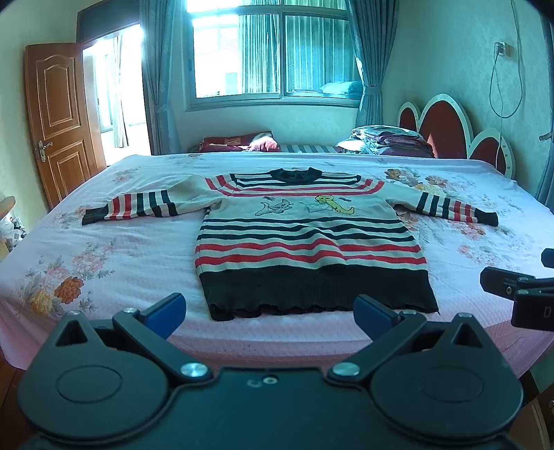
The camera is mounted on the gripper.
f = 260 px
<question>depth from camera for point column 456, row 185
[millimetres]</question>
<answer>764 millimetres.</answer>
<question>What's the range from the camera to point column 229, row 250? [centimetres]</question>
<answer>46.0 centimetres.</answer>
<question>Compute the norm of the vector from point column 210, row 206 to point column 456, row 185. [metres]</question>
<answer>0.854 metres.</answer>
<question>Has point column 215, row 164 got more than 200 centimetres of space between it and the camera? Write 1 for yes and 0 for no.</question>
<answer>0</answer>
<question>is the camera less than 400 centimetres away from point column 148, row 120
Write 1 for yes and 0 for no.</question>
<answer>1</answer>
